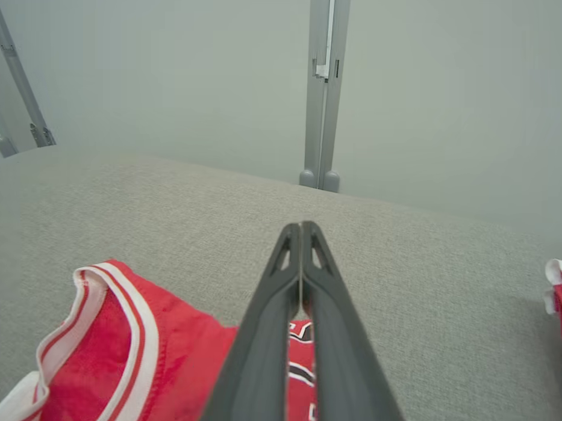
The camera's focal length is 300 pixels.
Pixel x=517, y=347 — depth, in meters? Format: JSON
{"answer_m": 0.232}

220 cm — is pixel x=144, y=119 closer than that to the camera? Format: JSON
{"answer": true}

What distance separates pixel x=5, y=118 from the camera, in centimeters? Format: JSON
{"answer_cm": 98.3}

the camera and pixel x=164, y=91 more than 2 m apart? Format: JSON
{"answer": false}

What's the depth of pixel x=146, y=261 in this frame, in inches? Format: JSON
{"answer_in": 11.9}

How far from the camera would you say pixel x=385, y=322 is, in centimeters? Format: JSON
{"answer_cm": 25.0}

